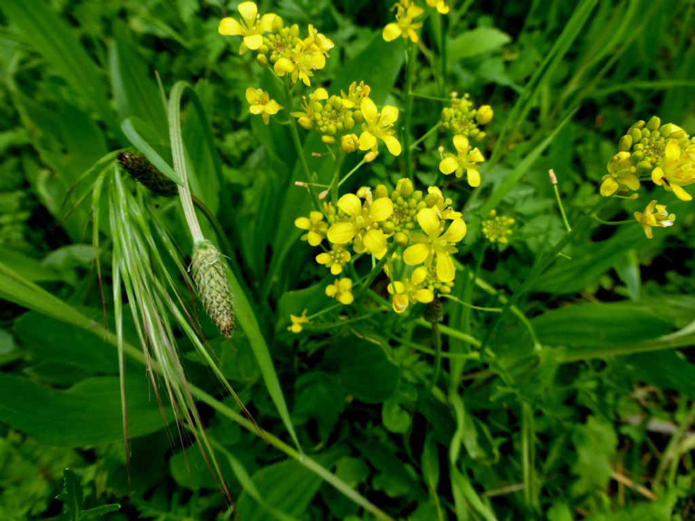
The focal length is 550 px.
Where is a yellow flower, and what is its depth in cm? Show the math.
Location: (435, 243)
Edges: (436, 210), (439, 279)
Apparent size = sqrt((439 - 436)^2 + (279 - 210)^2) = 69 px
Real size: about 1.7 cm
Depth = focal length * real size / apparent size = 550 * 1.7 / 69 = 13.6 cm
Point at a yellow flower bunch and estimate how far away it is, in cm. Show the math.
Location: (393, 235)
Edges: (294, 223), (456, 248)
Apparent size = sqrt((456 - 294)^2 + (248 - 223)^2) = 164 px
Real size: about 4.2 cm
Depth = focal length * real size / apparent size = 550 * 4.2 / 164 = 14.1 cm
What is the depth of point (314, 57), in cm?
14.0
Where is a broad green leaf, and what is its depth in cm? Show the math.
Location: (598, 325)
Edges: (535, 330), (668, 323)
Apparent size = sqrt((668 - 535)^2 + (330 - 323)^2) = 133 px
Real size: about 5.5 cm
Depth = focal length * real size / apparent size = 550 * 5.5 / 133 = 22.7 cm
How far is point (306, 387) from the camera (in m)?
0.222
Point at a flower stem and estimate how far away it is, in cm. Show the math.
Location: (408, 109)
Edges: (408, 39), (408, 178)
Apparent size = 178 - 39 = 139 px
Real size: about 4.4 cm
Depth = focal length * real size / apparent size = 550 * 4.4 / 139 = 17.4 cm
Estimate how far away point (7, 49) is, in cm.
28.2
